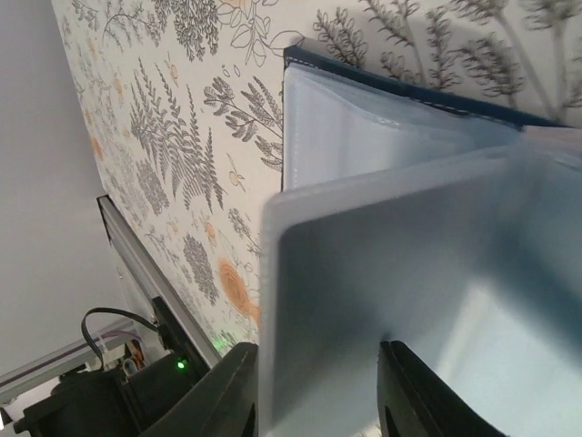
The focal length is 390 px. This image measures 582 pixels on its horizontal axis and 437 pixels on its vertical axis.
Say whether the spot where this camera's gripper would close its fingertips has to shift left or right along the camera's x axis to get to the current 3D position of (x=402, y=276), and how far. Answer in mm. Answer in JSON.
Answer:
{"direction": "right", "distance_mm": 17}

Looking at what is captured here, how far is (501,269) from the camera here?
0.095 m

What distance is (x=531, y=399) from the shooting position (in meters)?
0.101

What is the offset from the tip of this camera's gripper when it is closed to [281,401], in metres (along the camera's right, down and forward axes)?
(-0.011, 0.007, -0.006)

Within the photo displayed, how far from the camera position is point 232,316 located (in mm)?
293

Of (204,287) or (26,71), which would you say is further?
(26,71)

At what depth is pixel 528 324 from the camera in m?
0.094

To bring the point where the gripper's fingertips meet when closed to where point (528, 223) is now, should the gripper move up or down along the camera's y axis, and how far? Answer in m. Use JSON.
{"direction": "up", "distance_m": 0.034}

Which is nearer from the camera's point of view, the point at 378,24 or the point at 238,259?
the point at 378,24

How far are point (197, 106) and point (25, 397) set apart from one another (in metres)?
0.685

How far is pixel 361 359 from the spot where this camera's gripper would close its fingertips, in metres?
0.010

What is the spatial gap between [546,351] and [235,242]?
177 millimetres

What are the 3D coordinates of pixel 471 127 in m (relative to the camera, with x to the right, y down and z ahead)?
(0.042, -0.021, 0.088)

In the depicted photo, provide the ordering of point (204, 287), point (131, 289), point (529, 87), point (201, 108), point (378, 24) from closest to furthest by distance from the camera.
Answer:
1. point (529, 87)
2. point (378, 24)
3. point (201, 108)
4. point (204, 287)
5. point (131, 289)

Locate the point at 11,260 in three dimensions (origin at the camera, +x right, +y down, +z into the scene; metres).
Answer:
(-0.393, 0.060, 0.573)

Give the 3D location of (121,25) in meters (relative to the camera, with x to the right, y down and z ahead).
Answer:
(-0.113, -0.130, 0.269)

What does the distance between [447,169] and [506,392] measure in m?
0.072

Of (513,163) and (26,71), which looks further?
(26,71)

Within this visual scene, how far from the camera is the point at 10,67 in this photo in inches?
17.73

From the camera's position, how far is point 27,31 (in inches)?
17.39

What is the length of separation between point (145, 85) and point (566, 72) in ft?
0.853

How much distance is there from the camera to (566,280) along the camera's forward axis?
82 mm

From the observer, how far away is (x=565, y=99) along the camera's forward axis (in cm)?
7.5

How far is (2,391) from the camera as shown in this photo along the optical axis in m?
0.652

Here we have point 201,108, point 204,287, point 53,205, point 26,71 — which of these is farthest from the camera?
point 53,205

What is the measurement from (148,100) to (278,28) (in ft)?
0.550

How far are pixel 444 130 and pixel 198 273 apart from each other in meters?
0.269
